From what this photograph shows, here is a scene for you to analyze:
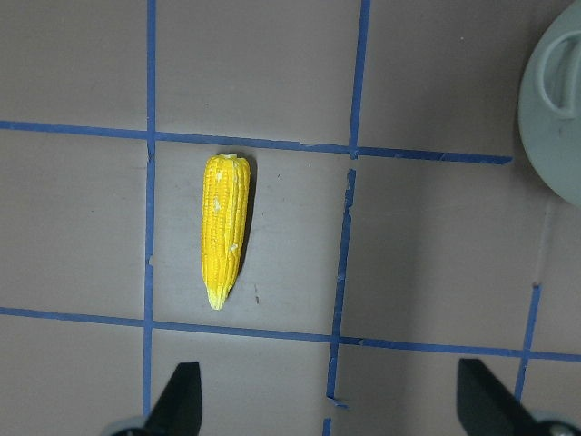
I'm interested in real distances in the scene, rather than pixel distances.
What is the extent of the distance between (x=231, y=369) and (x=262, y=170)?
10.19 inches

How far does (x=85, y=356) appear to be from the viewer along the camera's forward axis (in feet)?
1.793

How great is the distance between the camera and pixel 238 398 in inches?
21.83

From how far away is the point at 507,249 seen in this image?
50.3 cm

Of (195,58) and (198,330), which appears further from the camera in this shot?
(198,330)

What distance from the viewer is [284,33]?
0.458 meters

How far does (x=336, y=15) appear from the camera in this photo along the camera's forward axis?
45.2 centimetres

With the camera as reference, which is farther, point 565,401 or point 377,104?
point 565,401

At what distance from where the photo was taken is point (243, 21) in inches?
17.98

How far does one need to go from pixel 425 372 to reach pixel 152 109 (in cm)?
46.0

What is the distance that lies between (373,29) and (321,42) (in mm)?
57

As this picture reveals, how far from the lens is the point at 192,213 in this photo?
50.5 cm

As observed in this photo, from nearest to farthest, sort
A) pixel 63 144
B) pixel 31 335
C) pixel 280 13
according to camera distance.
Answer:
pixel 280 13, pixel 63 144, pixel 31 335

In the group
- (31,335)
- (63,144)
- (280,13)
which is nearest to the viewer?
(280,13)

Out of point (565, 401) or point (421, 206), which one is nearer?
point (421, 206)

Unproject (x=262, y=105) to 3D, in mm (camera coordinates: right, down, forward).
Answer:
(-40, -126, 477)

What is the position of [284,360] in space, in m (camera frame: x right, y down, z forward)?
(-0.018, 0.180, 0.540)

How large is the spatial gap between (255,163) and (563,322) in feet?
1.388

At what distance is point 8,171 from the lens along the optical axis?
49.9 centimetres

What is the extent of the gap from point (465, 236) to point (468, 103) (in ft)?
0.501

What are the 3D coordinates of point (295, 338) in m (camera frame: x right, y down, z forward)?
(-0.004, 0.150, 0.531)

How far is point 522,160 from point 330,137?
0.717 ft

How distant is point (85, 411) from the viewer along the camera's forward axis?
22.30 inches
